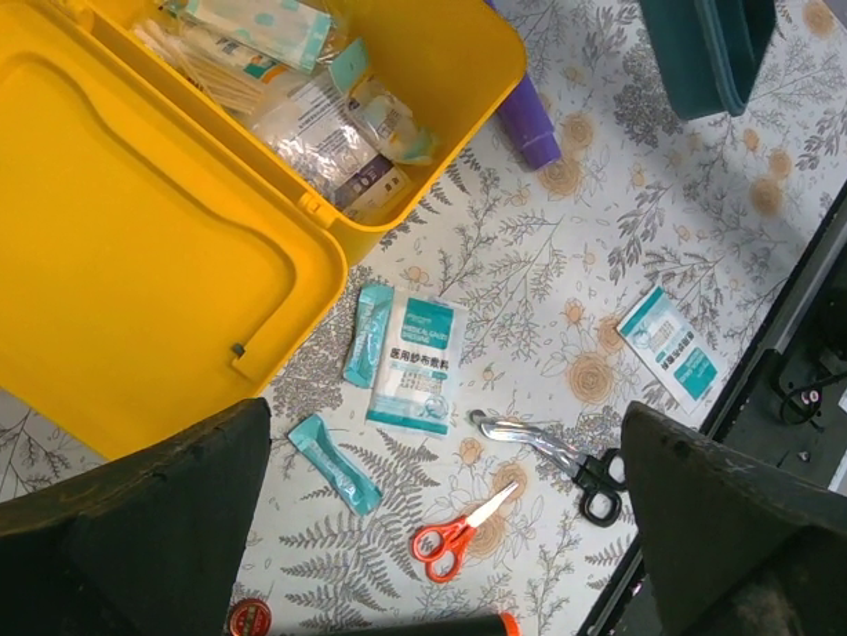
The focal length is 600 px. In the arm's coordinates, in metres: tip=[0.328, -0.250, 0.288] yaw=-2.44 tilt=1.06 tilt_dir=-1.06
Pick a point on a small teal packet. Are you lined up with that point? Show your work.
Small teal packet: pixel (357, 490)
Where the gripper would land if it went straight down: (320, 425)
Offset right in the picture ≈ 0.026 m
Offset up in the picture ≈ -0.043 m
Picture right, in the arm's axes = (cos(yaw), sin(yaw)) = (cos(-2.44), sin(-2.44)) = (-0.764, -0.645)
Picture up, in the arm's axes = (-sin(yaw), cos(yaw)) = (0.645, -0.764)
Move = offset right × picture right + offset up × picture up = 0.026 × (-0.764, -0.645) + (-0.043) × (0.645, -0.764) = (-0.048, 0.016) m
Target = tip + move = (0.328, -0.250) + (-0.048, 0.016) = (0.280, -0.234) m
Length of the move = √((-0.048)² + 0.016²) = 0.051 m
Lined up (within 0.02 m)? 0.051 ≥ 0.02, so no
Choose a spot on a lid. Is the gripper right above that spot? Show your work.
Lid: pixel (86, 249)
Where the gripper would land if it went straight down: (320, 425)
Offset right in the picture ≈ -0.131 m
Offset up in the picture ≈ 0.090 m
Picture right, in the arm's axes = (cos(yaw), sin(yaw)) = (cos(-2.44), sin(-2.44)) = (-0.764, -0.645)
Picture up, in the arm's axes = (-sin(yaw), cos(yaw)) = (0.645, -0.764)
Move = offset right × picture right + offset up × picture up = -0.131 × (-0.764, -0.645) + 0.090 × (0.645, -0.764) = (0.158, 0.016) m
Target = tip + move = (0.328, -0.250) + (0.158, 0.016) = (0.486, -0.234) m
Length of the move = √(0.158² + 0.016²) = 0.159 m
Lined up (within 0.02 m)? 0.159 ≥ 0.02, so no
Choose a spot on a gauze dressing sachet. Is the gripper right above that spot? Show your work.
Gauze dressing sachet: pixel (410, 406)
Where the gripper would land if it went straight down: (320, 425)
Offset right in the picture ≈ 0.063 m
Offset up in the picture ≈ 0.015 m
Picture right, in the arm's axes = (cos(yaw), sin(yaw)) = (cos(-2.44), sin(-2.44)) = (-0.764, -0.645)
Picture up, in the arm's axes = (-sin(yaw), cos(yaw)) = (0.645, -0.764)
Move = offset right × picture right + offset up × picture up = 0.063 × (-0.764, -0.645) + 0.015 × (0.645, -0.764) = (-0.038, -0.052) m
Target = tip + move = (0.328, -0.250) + (-0.038, -0.052) = (0.290, -0.302) m
Length of the move = √((-0.038)² + (-0.052)²) = 0.064 m
Lined up (within 0.02 m)? 0.064 ≥ 0.02, so no
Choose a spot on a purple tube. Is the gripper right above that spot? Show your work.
Purple tube: pixel (529, 127)
Where the gripper would land if it went straight down: (320, 425)
Offset right in the picture ≈ 0.146 m
Offset up in the picture ≈ 0.226 m
Picture right, in the arm's axes = (cos(yaw), sin(yaw)) = (cos(-2.44), sin(-2.44)) = (-0.764, -0.645)
Picture up, in the arm's axes = (-sin(yaw), cos(yaw)) = (0.645, -0.764)
Move = offset right × picture right + offset up × picture up = 0.146 × (-0.764, -0.645) + 0.226 × (0.645, -0.764) = (0.034, -0.267) m
Target = tip + move = (0.328, -0.250) + (0.034, -0.267) = (0.362, -0.517) m
Length of the move = √(0.034² + (-0.267)²) = 0.269 m
Lined up (within 0.02 m)? 0.269 ≥ 0.02, so no
